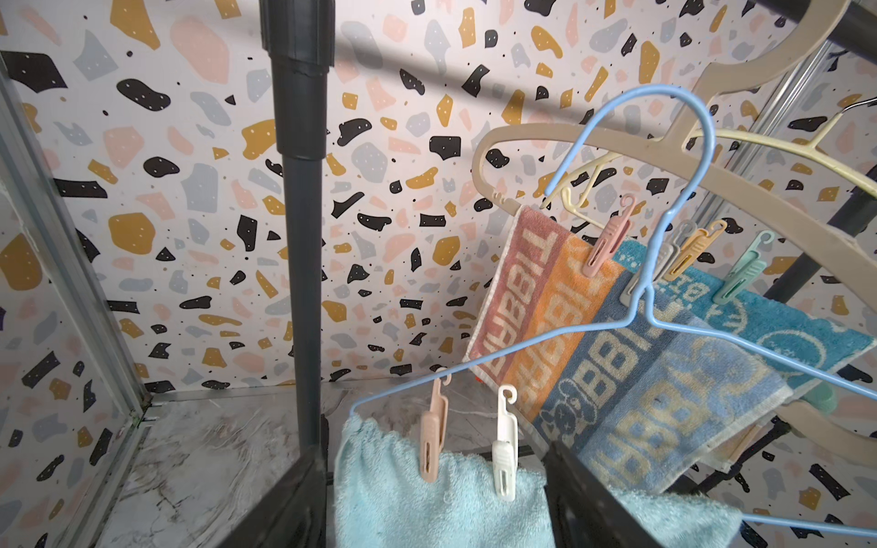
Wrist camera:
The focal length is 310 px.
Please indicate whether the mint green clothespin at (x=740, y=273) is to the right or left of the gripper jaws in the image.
right
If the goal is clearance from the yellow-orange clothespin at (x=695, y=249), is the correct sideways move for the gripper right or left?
left
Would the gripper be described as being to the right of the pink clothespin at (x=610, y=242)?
No
